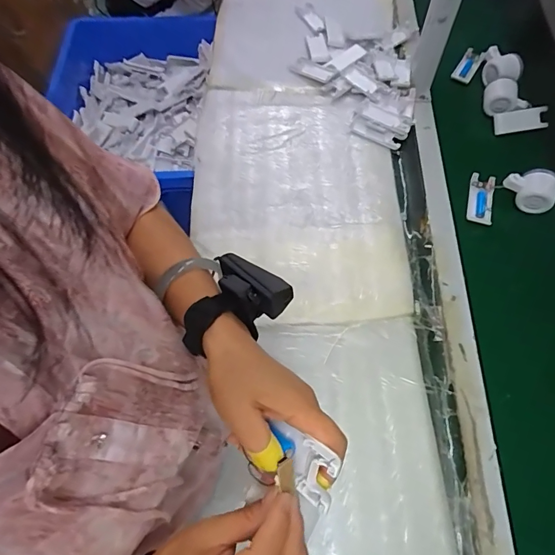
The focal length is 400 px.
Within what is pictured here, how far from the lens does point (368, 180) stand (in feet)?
2.34

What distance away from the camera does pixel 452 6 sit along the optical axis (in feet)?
2.13

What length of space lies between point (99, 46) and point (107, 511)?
3.776 ft

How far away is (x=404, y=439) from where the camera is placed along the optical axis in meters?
0.53

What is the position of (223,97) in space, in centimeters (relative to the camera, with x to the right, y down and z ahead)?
(-10.8, -36.1, 81.3)

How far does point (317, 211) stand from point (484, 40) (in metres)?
0.78

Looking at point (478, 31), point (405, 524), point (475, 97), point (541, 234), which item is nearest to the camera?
point (405, 524)

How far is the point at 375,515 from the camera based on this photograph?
49.2cm

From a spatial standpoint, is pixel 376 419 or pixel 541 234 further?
pixel 541 234

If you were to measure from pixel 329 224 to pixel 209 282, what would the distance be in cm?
35.2

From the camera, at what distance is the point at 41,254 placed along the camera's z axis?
240 mm

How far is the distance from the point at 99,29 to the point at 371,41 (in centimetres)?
70.0

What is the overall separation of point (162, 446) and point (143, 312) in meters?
0.11

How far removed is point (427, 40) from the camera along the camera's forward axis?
724mm

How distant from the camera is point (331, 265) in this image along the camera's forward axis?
2.060ft

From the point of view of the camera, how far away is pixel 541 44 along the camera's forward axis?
3.056 feet

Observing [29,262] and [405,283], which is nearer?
[29,262]

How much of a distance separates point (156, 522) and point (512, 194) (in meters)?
0.70

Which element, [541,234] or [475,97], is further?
[475,97]

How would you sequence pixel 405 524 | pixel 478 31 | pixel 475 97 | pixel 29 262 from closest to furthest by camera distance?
1. pixel 29 262
2. pixel 405 524
3. pixel 475 97
4. pixel 478 31

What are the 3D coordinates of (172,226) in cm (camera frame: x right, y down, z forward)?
(-10.4, -5.1, 40.4)

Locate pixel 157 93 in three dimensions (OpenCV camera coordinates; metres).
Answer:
(-0.302, -0.464, 1.030)

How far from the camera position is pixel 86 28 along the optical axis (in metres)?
1.04
